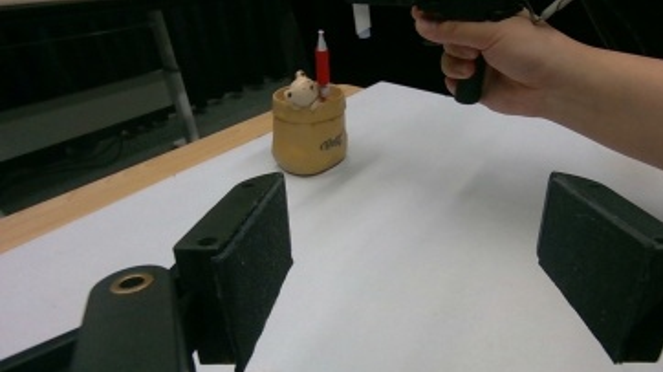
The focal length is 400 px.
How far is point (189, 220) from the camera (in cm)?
36.4
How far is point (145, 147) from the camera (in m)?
1.917
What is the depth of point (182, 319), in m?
0.069
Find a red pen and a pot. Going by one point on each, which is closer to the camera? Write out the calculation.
Red pen: at (321, 57), depth ≈ 36.1 cm
Pot: at (310, 127), depth ≈ 39.8 cm
Comparison: 36.1 < 39.8
Answer: red pen
